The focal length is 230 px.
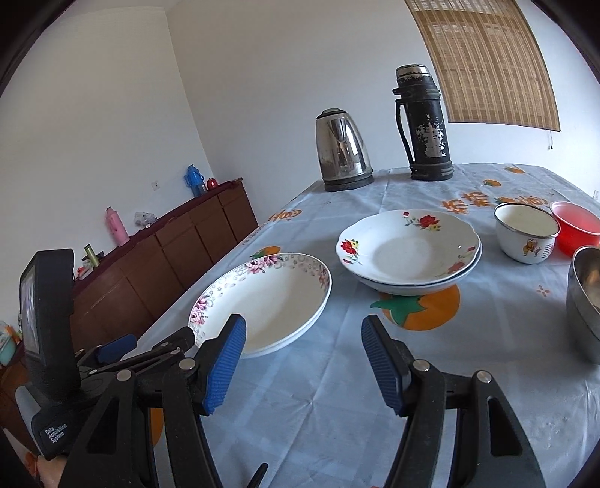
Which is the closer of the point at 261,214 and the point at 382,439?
the point at 382,439

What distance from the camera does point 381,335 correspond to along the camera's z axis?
0.092 m

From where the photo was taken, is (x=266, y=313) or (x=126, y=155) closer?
(x=266, y=313)

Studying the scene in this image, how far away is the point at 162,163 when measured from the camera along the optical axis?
1.999m

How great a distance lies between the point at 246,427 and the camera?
0.147m

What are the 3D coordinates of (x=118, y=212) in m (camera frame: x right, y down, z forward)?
(-1.721, -0.433, 1.617)

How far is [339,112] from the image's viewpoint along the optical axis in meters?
0.567

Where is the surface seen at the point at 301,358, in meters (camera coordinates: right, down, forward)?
(-0.001, 0.092, 0.200)

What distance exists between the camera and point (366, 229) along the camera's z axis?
12.42 inches

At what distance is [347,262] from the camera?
248 millimetres

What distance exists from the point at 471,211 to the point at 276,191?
87.08 inches

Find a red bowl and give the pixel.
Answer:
[578, 225]

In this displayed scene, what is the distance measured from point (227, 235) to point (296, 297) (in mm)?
2198

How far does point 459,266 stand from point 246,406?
237 millimetres

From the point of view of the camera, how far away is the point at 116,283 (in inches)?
51.12

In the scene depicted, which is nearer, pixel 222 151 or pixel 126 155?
pixel 126 155

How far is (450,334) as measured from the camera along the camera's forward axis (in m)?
0.166

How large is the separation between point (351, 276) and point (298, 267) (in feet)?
0.236

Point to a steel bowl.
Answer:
[585,300]

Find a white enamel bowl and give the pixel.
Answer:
[525, 233]
